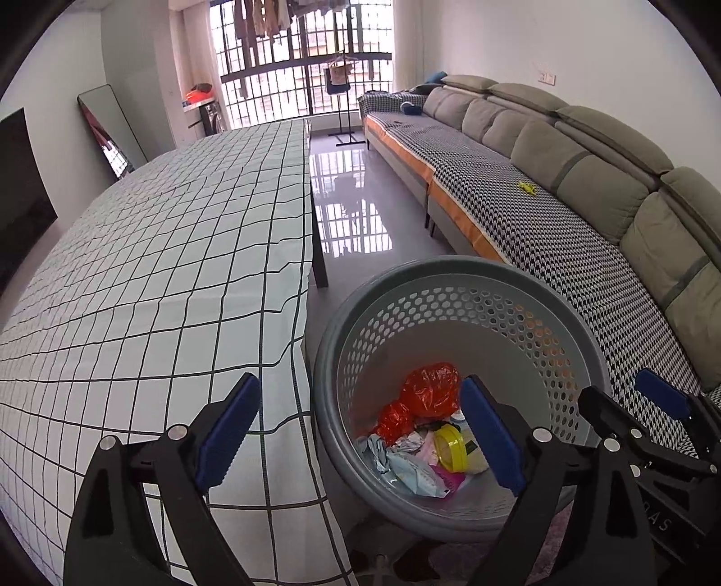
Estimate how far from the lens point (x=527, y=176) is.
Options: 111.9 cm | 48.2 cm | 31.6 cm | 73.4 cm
111.9 cm
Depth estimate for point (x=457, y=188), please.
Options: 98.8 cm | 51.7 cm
98.8 cm
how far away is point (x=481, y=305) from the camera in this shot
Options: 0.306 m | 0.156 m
0.306 m
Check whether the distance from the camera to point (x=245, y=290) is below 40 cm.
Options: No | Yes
Yes
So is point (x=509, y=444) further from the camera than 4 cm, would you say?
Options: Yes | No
Yes
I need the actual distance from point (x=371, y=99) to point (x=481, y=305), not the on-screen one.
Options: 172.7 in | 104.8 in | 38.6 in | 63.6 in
104.8 in
